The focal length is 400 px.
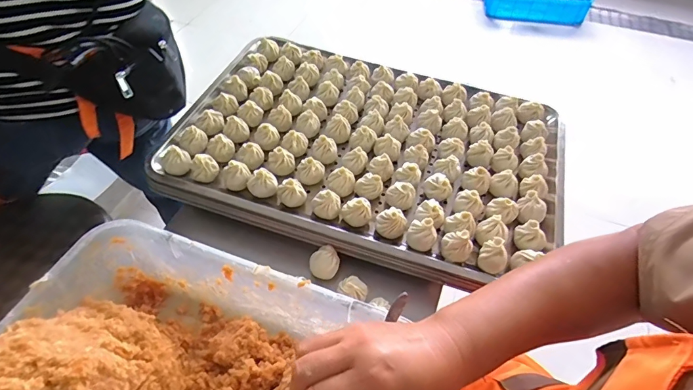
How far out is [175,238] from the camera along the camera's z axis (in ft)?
1.407

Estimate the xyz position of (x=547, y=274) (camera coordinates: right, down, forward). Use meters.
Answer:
(0.155, 0.061, 0.311)

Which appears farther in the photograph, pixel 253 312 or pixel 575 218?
pixel 575 218

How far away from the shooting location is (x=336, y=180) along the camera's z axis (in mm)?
564

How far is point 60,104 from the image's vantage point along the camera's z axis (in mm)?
608

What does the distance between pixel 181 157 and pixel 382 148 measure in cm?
29.4

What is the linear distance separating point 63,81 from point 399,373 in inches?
24.41

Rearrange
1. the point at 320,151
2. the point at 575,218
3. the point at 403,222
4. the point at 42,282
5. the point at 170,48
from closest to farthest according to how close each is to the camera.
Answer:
the point at 42,282
the point at 403,222
the point at 320,151
the point at 170,48
the point at 575,218

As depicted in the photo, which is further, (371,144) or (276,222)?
(371,144)

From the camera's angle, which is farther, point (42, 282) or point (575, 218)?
point (575, 218)

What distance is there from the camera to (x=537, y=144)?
2.051ft

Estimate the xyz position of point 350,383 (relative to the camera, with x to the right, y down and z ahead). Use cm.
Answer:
(0.2, 11.2, 23.9)

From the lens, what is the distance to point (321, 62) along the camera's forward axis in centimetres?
75.3

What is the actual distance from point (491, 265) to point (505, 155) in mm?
191

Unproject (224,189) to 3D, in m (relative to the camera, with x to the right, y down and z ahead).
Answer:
(-0.174, -0.008, 0.578)

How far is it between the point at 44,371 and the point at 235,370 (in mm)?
173

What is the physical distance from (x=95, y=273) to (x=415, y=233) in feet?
1.222

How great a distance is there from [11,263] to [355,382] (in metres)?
0.723

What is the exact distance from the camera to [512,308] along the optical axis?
11.65 inches

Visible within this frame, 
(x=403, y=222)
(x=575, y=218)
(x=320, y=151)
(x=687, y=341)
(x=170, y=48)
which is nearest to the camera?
(x=687, y=341)

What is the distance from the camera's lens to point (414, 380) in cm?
24.9

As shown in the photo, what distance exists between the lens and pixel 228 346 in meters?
0.435

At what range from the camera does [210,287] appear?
1.533 ft
